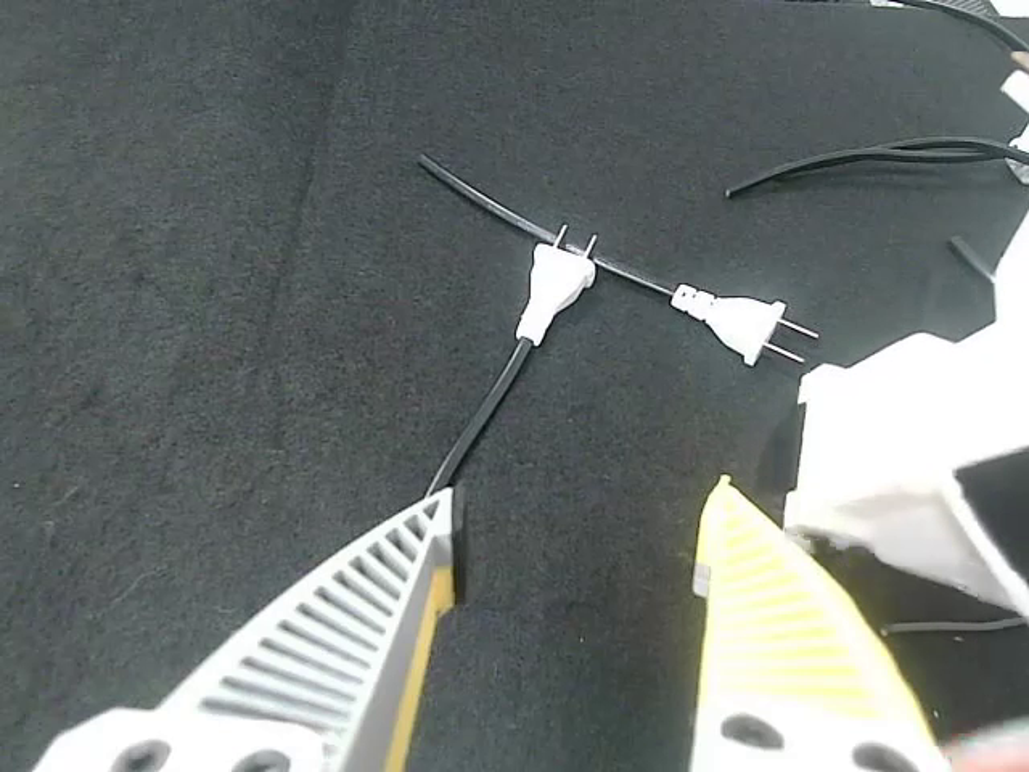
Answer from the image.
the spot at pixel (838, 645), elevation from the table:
0.13 meters.
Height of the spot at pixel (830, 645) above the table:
0.13 meters.
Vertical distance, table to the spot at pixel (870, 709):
0.14 meters.
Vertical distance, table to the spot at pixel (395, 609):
0.12 meters.
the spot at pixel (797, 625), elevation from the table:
0.13 meters.
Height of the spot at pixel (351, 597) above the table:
0.12 meters.
